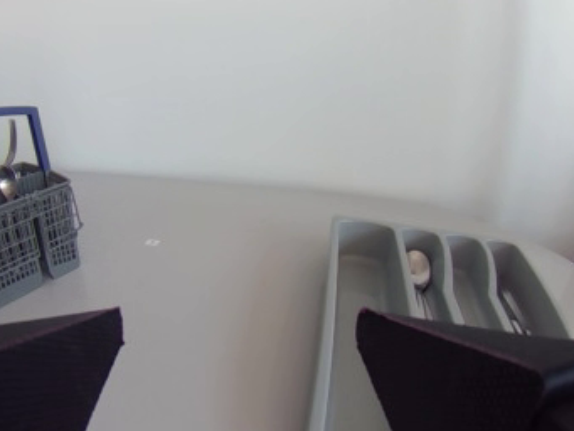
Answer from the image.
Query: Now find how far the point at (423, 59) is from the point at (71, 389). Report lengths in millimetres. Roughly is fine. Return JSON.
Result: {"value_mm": 751}
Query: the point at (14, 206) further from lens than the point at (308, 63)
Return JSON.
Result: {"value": false}
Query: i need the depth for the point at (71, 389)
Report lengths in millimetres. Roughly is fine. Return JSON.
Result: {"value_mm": 66}
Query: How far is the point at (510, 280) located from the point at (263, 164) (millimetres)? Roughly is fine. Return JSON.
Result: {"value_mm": 505}
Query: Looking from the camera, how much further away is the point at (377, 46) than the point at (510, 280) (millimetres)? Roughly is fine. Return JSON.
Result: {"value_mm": 189}
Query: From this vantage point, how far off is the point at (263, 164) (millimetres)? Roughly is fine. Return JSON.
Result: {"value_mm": 761}
